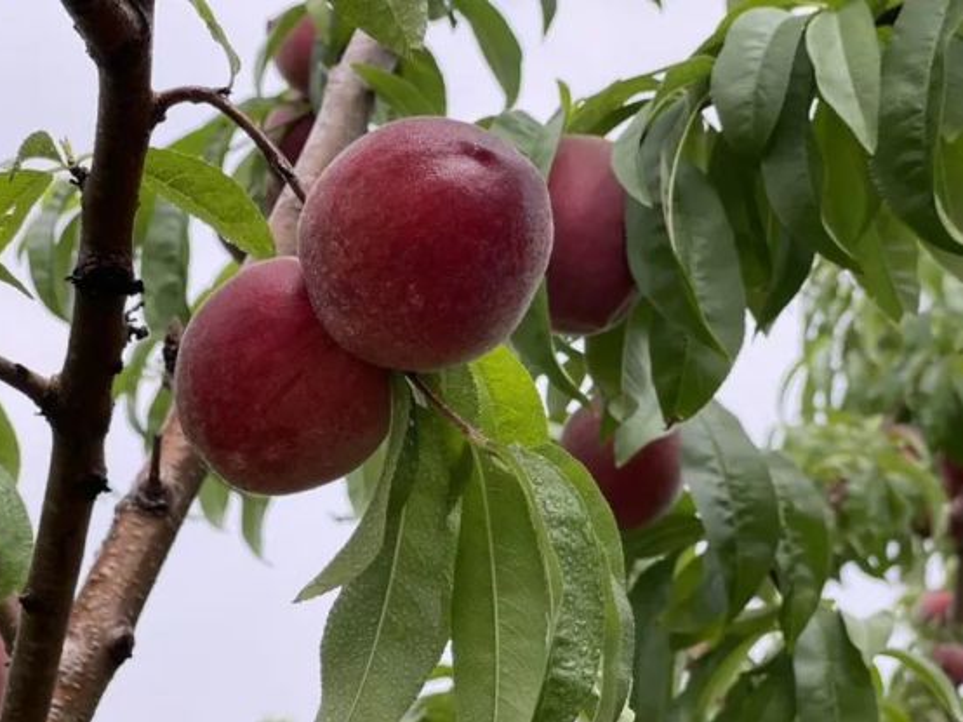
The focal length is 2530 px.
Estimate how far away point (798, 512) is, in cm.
101.2
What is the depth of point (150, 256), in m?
1.07
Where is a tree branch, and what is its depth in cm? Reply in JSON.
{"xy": [179, 477], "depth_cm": 91.6}
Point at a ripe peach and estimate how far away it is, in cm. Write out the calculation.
Position in the image: (425, 244)
Opposite edges: (334, 338), (513, 148)
Span in pixels = sqrt((513 - 334)^2 + (338 - 148)^2) = 261 px
True span ≈ 7.1 cm
Depth = focal length * true span / span in pixels = 2530 * 7.1 / 261 = 68.8 cm
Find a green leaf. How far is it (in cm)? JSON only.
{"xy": [390, 616], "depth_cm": 71.1}
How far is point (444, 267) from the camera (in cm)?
68.1
